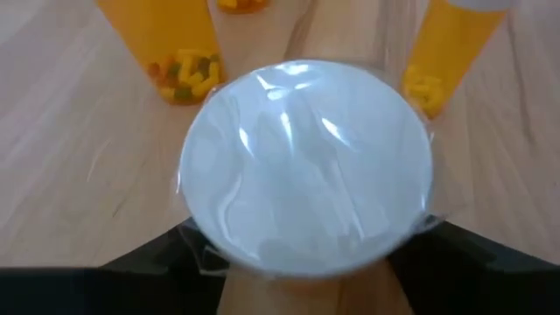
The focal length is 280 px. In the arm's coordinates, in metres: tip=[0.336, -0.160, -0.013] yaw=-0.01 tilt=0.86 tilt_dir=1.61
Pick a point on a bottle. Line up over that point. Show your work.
Bottle: pixel (306, 166)
Going straight down, the gripper lands at: (308, 209)
Error right in the picture ≈ -0.002 m
Error up in the picture ≈ -0.002 m
Picture right, in the arm's axes = (cos(yaw), sin(yaw)) = (cos(-0.01), sin(-0.01)) = (1.000, -0.010)
Picture up, in the arm's axes = (-sin(yaw), cos(yaw)) = (0.010, 1.000)
Move = error right × picture right + error up × picture up = -0.002 × (1.000, -0.010) + (-0.002) × (0.010, 1.000) = (-0.002, -0.002) m
Target = tip + move = (0.336, -0.160) + (-0.002, -0.002) = (0.334, -0.162) m
Length of the move = √((-0.002)² + (-0.002)²) = 0.003 m
Lined up already (within 0.02 m)? 0.003 < 0.02, so yes
